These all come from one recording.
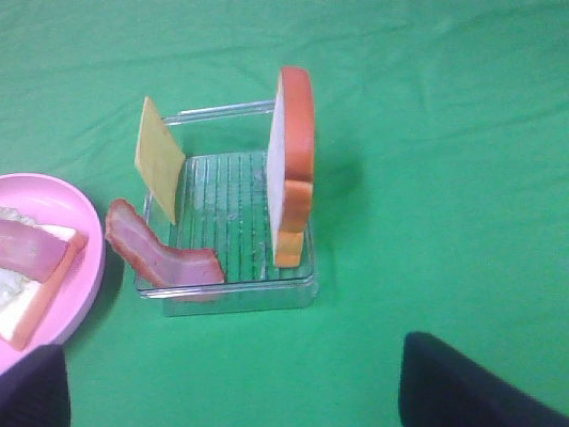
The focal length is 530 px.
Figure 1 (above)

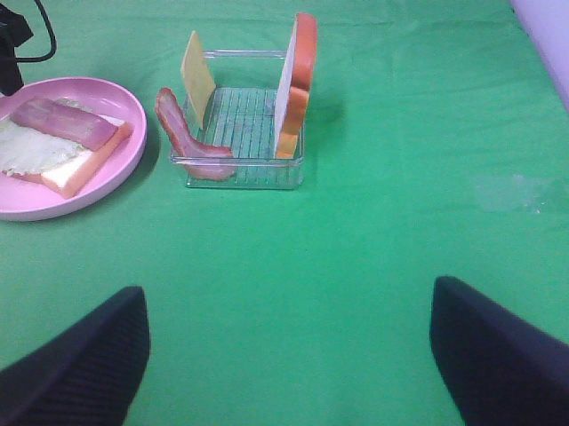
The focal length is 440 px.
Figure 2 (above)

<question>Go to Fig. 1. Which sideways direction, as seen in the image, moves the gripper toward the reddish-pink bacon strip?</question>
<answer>left</answer>
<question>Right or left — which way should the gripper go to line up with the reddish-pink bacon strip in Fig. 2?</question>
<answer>left</answer>
